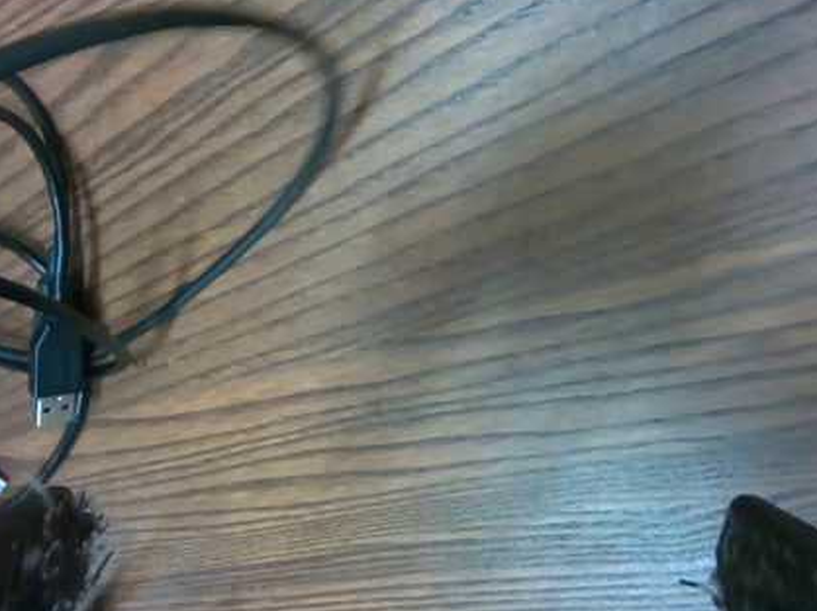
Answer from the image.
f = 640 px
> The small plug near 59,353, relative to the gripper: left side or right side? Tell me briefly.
Going by the photo, left.
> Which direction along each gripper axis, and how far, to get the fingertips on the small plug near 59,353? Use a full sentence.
It's 5.2 inches to the left, 1.9 inches down and 5.2 inches forward.
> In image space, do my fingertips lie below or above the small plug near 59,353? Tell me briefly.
In the camera image, the fingertips are below the small plug near 59,353.
